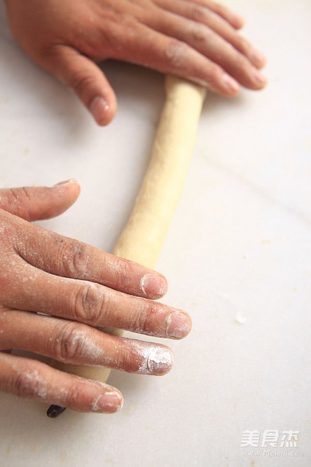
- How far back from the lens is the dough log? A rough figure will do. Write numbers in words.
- Twenty-seven centimetres.
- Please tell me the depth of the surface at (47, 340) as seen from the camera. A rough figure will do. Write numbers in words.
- Twenty centimetres.
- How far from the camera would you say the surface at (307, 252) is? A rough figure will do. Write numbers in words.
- Twenty-nine centimetres.
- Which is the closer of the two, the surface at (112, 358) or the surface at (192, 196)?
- The surface at (112, 358).
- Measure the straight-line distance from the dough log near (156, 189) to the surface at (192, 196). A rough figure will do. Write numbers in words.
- Four centimetres.
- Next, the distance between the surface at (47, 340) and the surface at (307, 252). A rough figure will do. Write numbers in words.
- Seventeen centimetres.
